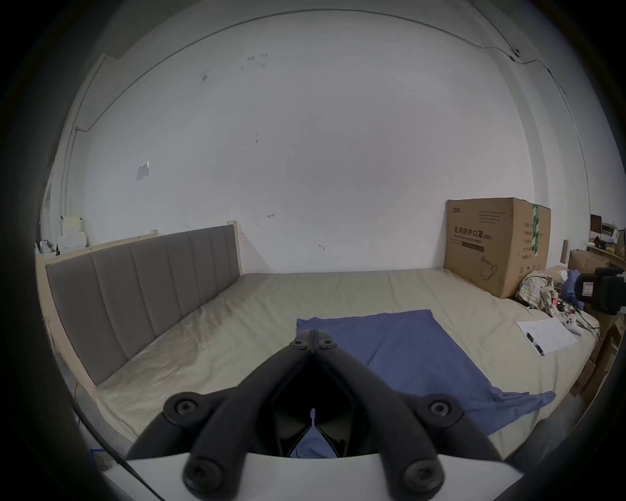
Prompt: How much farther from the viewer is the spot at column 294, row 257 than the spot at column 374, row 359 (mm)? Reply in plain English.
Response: Approximately 835 mm.

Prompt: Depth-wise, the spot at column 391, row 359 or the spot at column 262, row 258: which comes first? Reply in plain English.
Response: The closer one is the spot at column 391, row 359.

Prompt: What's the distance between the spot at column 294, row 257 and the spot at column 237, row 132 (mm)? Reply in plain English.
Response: Around 1029 mm, point to point.

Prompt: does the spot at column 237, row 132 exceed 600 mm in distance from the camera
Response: Yes.

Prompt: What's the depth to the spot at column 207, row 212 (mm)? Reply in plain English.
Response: About 1251 mm from the camera.

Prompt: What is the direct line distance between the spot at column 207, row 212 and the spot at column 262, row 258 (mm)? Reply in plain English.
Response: Approximately 570 mm.

